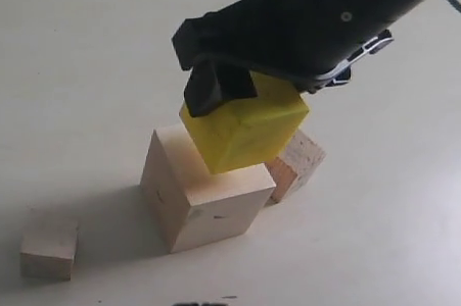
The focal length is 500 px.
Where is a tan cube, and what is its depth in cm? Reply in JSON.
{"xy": [199, 207], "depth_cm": 38.6}
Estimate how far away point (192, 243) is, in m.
0.441
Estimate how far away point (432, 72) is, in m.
0.700
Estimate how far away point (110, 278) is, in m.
0.416
